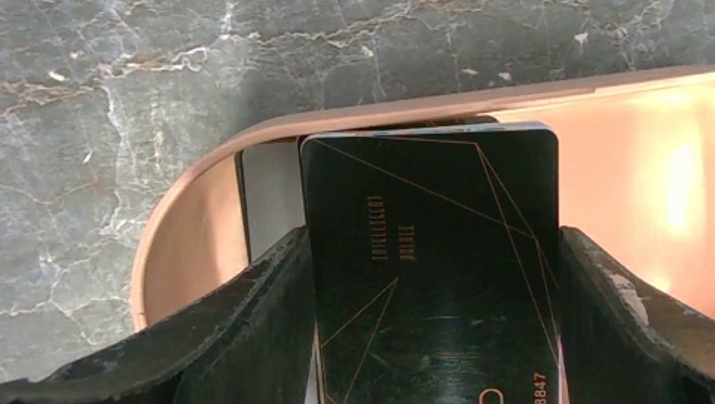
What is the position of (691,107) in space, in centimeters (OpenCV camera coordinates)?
(10.4, -2.9, 18.6)

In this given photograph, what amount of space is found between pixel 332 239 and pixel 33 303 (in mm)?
93

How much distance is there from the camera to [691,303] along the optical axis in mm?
202

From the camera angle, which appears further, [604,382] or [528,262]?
[528,262]

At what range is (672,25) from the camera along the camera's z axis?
0.184m

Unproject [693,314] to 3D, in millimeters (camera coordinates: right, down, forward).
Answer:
(50, 17, 91)

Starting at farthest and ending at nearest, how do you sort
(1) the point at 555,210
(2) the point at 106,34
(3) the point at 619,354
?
(2) the point at 106,34, (1) the point at 555,210, (3) the point at 619,354

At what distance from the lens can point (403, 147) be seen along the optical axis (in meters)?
0.134

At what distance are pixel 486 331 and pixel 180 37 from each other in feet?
0.356

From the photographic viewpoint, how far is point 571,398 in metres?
0.124

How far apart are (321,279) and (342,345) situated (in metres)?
0.016

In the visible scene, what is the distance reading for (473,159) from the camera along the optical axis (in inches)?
5.17

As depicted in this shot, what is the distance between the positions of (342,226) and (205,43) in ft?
0.226

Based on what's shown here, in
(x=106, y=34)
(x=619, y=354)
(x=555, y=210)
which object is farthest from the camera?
(x=106, y=34)

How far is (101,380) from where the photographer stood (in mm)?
73

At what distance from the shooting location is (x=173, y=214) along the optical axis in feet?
0.489

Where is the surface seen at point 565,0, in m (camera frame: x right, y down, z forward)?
(0.061, -0.059, 0.180)

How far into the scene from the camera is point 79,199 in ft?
0.592

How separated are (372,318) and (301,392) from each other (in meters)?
0.027

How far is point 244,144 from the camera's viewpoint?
0.139 m

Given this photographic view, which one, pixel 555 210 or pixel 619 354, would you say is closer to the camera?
pixel 619 354

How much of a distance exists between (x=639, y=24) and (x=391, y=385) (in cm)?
12.8

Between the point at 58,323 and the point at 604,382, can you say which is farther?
the point at 58,323
